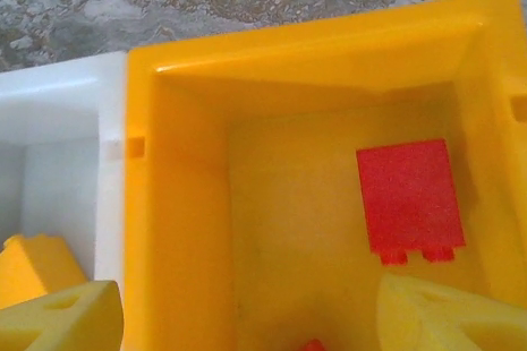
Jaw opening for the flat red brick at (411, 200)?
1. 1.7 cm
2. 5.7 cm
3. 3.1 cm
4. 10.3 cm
3
